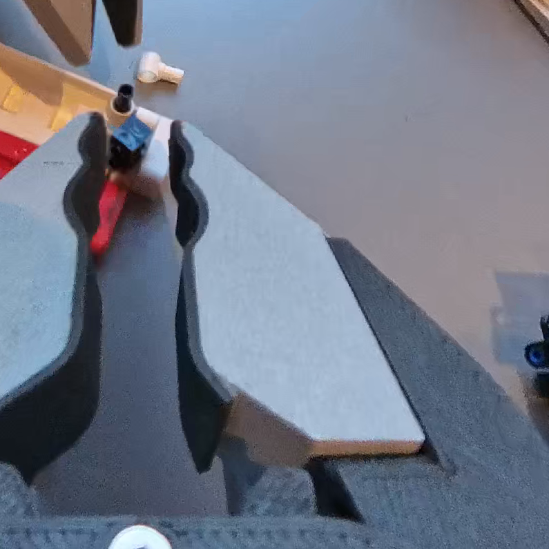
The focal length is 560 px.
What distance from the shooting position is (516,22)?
10.35 inches

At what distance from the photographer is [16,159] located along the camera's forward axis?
15.0 cm

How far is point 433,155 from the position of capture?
223mm

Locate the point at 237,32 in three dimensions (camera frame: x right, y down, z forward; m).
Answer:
(-0.015, -0.092, 0.203)

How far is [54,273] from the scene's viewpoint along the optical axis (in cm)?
8.2

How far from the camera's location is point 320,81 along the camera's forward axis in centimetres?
21.2

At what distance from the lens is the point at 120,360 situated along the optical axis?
0.516ft

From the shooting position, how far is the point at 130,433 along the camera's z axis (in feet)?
0.507

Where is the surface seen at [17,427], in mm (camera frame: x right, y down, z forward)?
(-31, 18, 65)

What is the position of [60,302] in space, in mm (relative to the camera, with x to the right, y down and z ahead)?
(-32, 4, 78)

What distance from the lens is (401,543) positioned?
61 millimetres

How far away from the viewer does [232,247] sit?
9.4 centimetres
